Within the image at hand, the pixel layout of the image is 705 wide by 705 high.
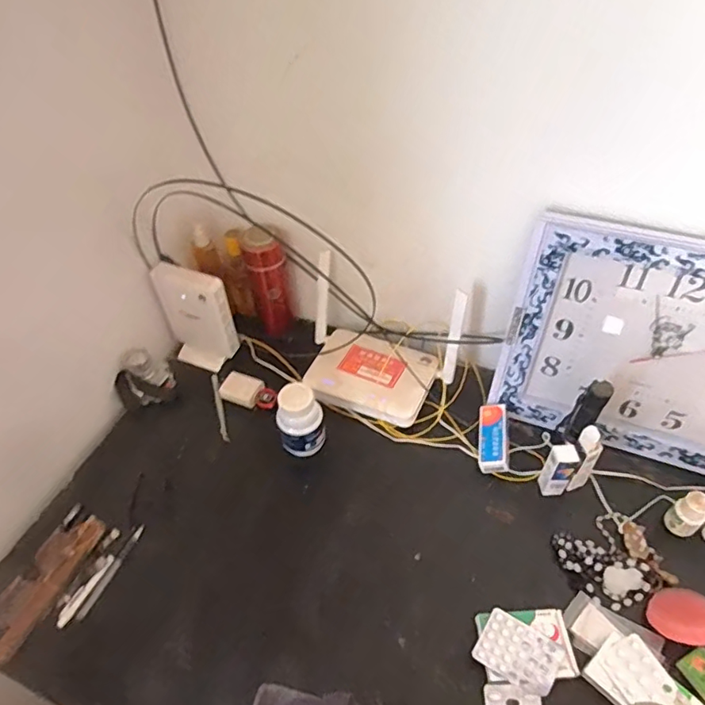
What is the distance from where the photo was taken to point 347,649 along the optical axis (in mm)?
616

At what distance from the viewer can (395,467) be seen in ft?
2.579

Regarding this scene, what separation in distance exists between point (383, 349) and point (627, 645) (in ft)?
1.715

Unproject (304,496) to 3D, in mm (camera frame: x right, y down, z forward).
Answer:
(-69, 209, 752)

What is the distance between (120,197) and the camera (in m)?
0.768

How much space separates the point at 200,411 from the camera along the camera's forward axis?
86.4cm

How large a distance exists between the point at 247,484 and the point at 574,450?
0.456 meters

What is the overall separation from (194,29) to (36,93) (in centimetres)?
23.9

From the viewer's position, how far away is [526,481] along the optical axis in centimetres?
76.0

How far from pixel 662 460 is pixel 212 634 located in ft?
2.185

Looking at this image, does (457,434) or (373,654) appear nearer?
(373,654)

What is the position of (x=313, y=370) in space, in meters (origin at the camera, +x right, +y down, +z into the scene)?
(-0.064, 0.032, 0.877)

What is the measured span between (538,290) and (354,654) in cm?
51.3

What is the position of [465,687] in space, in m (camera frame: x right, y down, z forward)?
(0.128, 0.380, 0.578)

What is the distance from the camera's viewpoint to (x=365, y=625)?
63.4 centimetres

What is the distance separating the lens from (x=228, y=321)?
0.877 meters

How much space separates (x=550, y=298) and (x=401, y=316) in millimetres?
296

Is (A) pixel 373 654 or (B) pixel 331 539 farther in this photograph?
(B) pixel 331 539

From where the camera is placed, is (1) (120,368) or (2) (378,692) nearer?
(2) (378,692)

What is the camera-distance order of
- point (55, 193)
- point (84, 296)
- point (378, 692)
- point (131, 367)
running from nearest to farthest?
point (378, 692) → point (55, 193) → point (84, 296) → point (131, 367)

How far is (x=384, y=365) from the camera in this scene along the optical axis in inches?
33.90

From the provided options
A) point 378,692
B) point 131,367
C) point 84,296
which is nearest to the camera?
point 378,692

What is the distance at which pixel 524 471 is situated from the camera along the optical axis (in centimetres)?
76.3
